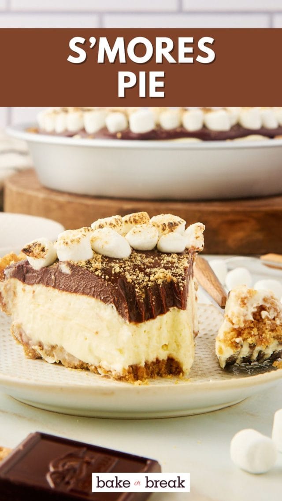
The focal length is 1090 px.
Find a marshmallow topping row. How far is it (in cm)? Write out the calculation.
Location: (118, 239)
Edges: (22, 251), (204, 228)
Apparent span = sqrt((204 - 22)^2 + (251 - 228)^2) = 183 px
Actual span ≈ 7.4 cm
Distance from the camera = focal length * actual span / apparent span = 1090 * 7.4 / 183 = 44.1 cm
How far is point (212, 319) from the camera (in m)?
0.48
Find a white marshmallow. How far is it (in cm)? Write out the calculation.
Location: (253, 451)
Edges: (232, 438), (274, 464)
Apparent span = sqrt((274 - 232)^2 + (464 - 438)^2) = 49 px
Actual span ≈ 1.6 cm
Distance from the camera = focal length * actual span / apparent span = 1090 * 1.6 / 49 = 35.6 cm
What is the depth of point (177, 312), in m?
0.43
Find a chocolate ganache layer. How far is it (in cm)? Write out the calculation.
Location: (119, 281)
Edges: (5, 272), (187, 284)
Apparent span = sqrt((187 - 5)^2 + (284 - 272)^2) = 182 px
Actual span ≈ 7.1 cm
Distance from the camera = focal length * actual span / apparent span = 1090 * 7.1 / 182 = 42.5 cm
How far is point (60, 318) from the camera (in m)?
0.43
